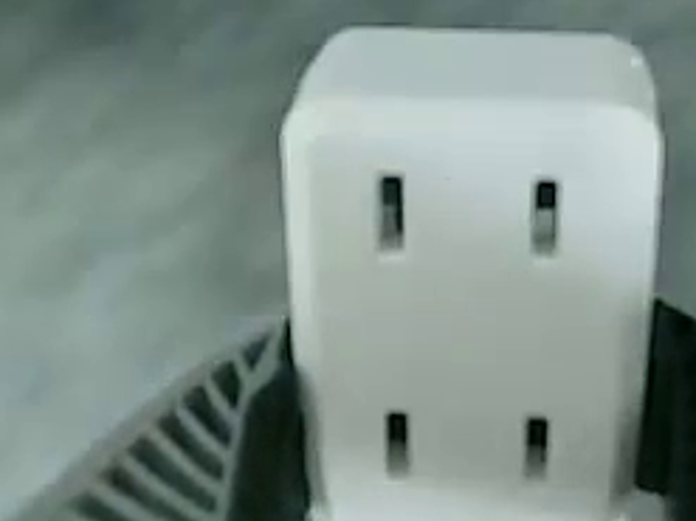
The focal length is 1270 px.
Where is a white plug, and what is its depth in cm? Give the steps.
Position in the image: (474, 176)
Endpoints: (291, 322), (649, 322)
Size in the image = 649 - 291 = 358 px
Actual size: about 3.2 cm
Distance from the camera = focal length * actual size / size in the image = 1270 * 3.2 / 358 = 11.4 cm
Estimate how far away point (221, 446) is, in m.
0.106
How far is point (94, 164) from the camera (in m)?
0.148
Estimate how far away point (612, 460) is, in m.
0.118
